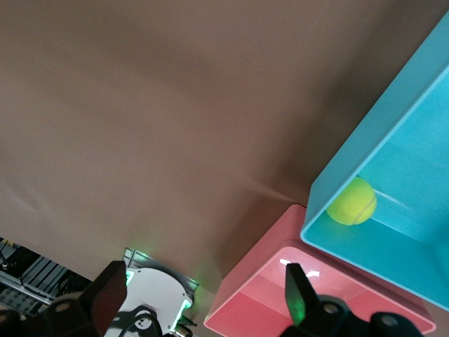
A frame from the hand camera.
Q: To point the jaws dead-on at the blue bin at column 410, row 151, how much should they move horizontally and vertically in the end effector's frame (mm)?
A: right: 268 mm; up: 60 mm
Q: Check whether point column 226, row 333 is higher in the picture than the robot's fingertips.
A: no
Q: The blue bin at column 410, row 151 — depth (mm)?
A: 372 mm
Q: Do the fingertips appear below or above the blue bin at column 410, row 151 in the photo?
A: below
